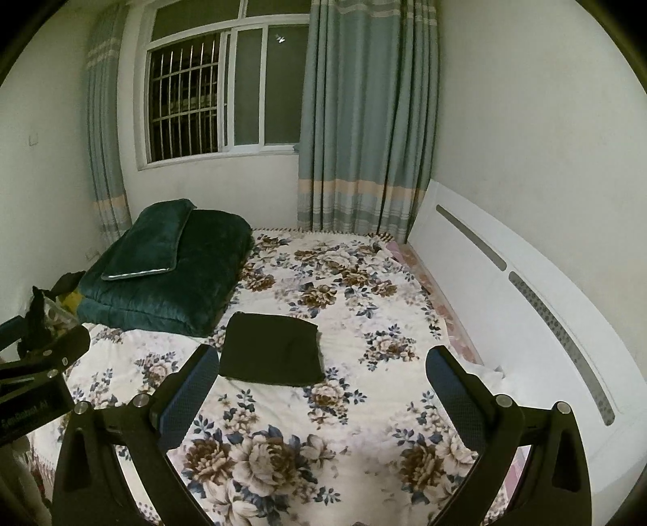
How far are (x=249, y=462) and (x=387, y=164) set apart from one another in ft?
5.663

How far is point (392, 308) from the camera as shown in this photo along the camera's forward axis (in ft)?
3.471

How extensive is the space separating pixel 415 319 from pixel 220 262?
2.882 ft

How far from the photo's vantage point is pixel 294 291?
1123 mm

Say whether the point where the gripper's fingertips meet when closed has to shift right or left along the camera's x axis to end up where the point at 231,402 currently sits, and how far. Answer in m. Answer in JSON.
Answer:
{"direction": "left", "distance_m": 0.278}

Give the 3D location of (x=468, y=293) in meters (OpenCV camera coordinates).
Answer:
(0.691, 0.079, 1.018)

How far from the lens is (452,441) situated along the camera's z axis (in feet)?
1.863

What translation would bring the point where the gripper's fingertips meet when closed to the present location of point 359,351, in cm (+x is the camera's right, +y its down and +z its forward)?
(14.2, 23.4, 74.4)

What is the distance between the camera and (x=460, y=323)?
1017 millimetres

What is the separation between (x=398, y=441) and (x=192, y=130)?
2.361 metres

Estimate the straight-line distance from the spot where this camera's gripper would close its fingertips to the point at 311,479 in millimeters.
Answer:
611

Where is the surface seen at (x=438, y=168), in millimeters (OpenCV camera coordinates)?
(773, -707, 1396)

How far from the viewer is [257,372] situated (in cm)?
72.7

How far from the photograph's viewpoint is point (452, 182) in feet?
4.076

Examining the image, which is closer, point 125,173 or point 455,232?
point 455,232

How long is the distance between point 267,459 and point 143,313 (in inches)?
29.57

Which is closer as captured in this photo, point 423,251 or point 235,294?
point 235,294

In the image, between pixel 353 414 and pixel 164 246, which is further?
pixel 164 246

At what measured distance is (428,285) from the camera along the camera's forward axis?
1253 mm

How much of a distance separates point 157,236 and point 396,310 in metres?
1.159

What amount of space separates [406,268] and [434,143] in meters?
0.935

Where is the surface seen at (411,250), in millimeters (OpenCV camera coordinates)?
(612, -176, 1599)

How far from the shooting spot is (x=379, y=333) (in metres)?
0.942

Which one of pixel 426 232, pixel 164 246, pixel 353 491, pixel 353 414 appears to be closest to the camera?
pixel 353 491

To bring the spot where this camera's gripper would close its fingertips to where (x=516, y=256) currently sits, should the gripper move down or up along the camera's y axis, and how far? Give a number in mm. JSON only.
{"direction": "up", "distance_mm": 115}

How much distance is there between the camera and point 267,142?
1.622 m

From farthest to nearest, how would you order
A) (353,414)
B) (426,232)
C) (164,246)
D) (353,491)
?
(426,232) > (164,246) > (353,414) > (353,491)
